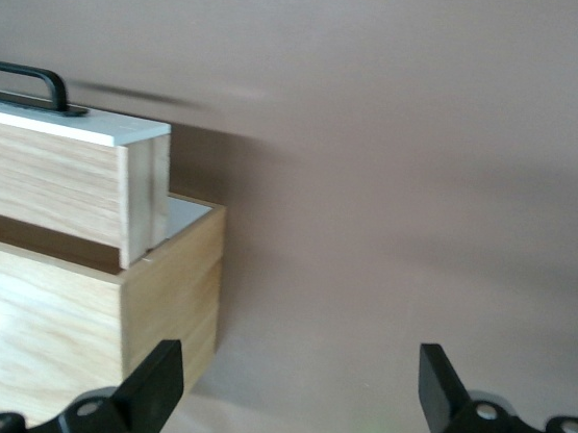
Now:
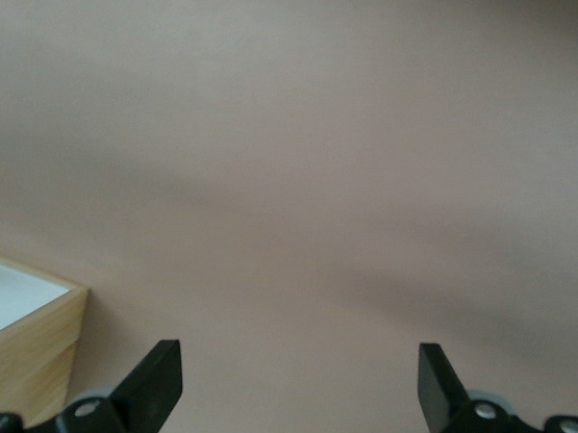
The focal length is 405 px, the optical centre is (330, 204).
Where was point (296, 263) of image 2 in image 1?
[425, 154]
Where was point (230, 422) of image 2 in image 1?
[370, 320]
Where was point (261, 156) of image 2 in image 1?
[381, 45]
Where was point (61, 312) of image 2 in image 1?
[209, 226]
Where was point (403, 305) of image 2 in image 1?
[544, 184]
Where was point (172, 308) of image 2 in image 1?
[305, 216]
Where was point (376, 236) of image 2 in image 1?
[510, 113]
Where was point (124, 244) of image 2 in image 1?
[253, 158]
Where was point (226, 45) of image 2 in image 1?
out of view
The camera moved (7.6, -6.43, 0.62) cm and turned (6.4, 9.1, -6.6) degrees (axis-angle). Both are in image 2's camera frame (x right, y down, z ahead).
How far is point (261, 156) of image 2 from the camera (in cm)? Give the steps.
In image 1: (381, 45)
Lens distortion: small
Corrected for the turn = (381, 45) rotated by (-6.4, -9.1, 6.6) degrees = (330, 99)
Disparity in x = 330 - 261 = 69 px
Pixels from centre = 330 - 330 = 0 px
Depth = (focal length * move right - pixels from centre * move ahead) / disparity = (405 * 7.6 - 0 * 0.62) / 69 = (3078 - 0) / 69 = 3078 / 69 = 44.6 cm
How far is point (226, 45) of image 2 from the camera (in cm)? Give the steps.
In image 1: out of view, so can't triangulate
Estimated depth ≈ 41.8 cm
